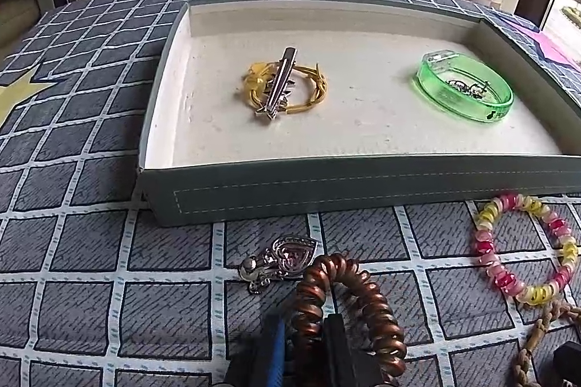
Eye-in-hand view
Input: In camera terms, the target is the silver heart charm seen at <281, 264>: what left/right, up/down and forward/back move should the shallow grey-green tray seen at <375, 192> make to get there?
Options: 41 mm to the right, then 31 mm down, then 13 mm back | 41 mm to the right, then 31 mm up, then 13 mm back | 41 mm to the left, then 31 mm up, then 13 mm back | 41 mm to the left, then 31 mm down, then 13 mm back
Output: 41 mm to the left, then 31 mm down, then 13 mm back
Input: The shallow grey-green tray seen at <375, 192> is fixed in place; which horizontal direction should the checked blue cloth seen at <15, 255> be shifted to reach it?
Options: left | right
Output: right
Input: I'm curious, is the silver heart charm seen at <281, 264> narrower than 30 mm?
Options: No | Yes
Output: Yes
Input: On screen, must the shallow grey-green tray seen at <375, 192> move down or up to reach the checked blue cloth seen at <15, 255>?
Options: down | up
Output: down
